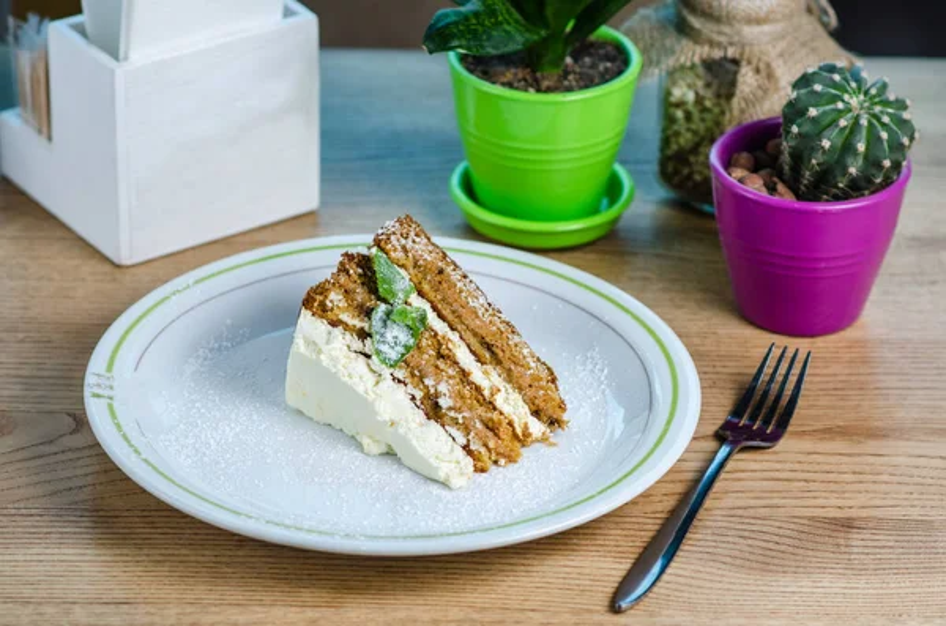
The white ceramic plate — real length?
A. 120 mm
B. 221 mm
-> B
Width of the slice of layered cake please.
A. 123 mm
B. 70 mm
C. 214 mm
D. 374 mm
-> B
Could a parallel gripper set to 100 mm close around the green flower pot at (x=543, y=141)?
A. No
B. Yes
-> B
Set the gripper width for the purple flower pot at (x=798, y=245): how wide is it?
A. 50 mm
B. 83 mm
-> B
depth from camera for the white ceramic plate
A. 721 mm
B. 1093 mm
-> A
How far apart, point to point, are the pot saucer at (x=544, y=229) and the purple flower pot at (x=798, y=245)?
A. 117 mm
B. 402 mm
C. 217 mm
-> A
